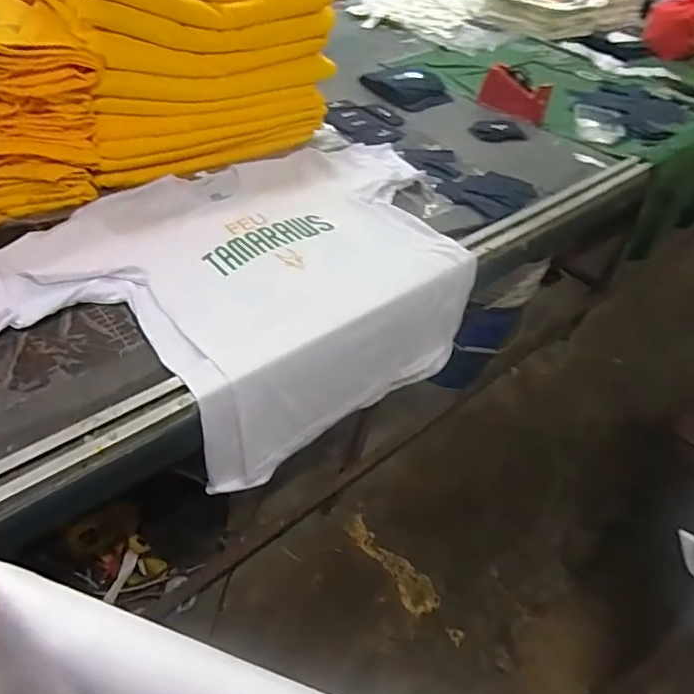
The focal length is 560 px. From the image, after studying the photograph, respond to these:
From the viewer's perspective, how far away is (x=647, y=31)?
2324mm

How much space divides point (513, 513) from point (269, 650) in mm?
739

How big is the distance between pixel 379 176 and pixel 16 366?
0.815 m

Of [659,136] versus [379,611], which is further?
[659,136]

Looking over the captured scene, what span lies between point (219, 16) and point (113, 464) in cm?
85.8

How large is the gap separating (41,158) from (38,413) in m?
0.494

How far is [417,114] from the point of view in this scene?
156.3cm

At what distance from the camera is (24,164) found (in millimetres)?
896

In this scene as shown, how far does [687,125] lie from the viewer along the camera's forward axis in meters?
1.710

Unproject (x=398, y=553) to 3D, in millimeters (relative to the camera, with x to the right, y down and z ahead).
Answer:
(128, 535, 1519)

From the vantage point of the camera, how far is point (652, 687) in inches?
51.88

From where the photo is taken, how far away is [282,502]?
1.360 m

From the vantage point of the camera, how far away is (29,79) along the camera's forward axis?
812mm

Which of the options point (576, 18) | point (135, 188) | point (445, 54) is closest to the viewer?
point (135, 188)

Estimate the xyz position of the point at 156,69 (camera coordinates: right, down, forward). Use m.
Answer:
(-0.362, -0.528, 0.998)

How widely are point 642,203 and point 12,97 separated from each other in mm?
1532

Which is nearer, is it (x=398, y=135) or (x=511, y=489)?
(x=398, y=135)

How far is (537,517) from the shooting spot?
1612mm

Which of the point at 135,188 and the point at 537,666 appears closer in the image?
the point at 135,188

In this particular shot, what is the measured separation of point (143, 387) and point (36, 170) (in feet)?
1.608

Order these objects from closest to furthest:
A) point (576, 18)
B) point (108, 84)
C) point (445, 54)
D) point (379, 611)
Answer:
1. point (108, 84)
2. point (379, 611)
3. point (445, 54)
4. point (576, 18)

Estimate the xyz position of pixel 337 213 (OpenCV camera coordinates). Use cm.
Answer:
(-2.1, -26.7, 110.0)

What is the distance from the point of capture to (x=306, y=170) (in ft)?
3.852
